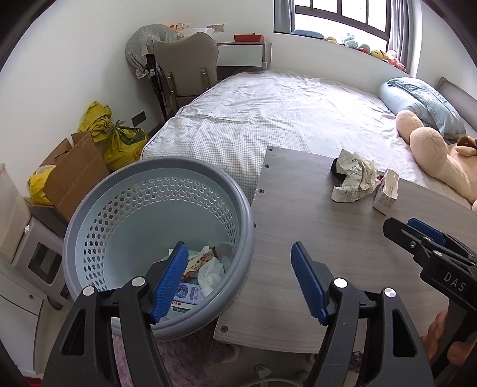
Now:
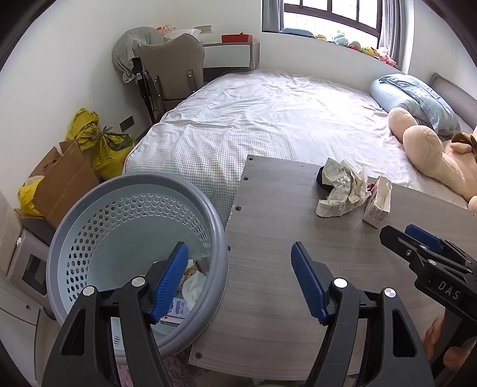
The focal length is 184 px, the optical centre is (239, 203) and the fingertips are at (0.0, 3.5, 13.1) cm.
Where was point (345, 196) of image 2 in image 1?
[357, 184]
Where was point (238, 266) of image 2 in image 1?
[263, 241]
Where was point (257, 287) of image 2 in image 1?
[280, 260]
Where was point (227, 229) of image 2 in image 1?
[253, 208]
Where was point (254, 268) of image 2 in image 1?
[278, 244]
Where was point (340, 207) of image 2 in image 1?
[353, 193]
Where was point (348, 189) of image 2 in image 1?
[360, 177]
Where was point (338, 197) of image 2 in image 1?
[351, 184]
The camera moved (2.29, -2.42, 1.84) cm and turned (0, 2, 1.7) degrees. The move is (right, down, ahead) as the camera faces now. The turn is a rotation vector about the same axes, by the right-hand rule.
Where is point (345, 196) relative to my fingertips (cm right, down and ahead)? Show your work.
Same point in image 1: (357, 184)
Lens distortion: too large to triangulate
Depth ≈ 21.2 cm
Right of the camera ≈ 13.9 cm
Down from the camera ≈ -0.8 cm
Offset = (right, down, depth) - fingertips = (13.9, -0.8, 21.2) - (0.0, 3.5, 13.1) = (13.9, -4.3, 8.1) cm
Would the fingertips close on that exact spot? no
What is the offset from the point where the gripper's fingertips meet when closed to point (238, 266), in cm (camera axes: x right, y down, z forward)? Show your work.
Same point in image 1: (263, 241)
Lens distortion: small
Corrected for the turn = (263, 241) rotated by (0, -2, -1.7) degrees = (258, 240)
Shift in y = 240 - 266 = -26 px
Pixels from centre = 240 - 203 = 37 px
Depth = (focal length * move down - pixels from centre * move ahead) / shift = (184 * (-2.42) - 37 * 1.84) / (-26) = (-445.28 - 68.08) / (-26) = -513.36 / (-26) = 19.7 cm
Right of the camera ≈ -0.1 cm
Down from the camera ≈ 7.1 cm
Offset = (right, down, depth) - fingertips = (-0.1, 7.1, 19.7) - (0.0, 3.5, 13.1) = (-0.1, 3.6, 6.6) cm
Would the fingertips close on that exact spot? no
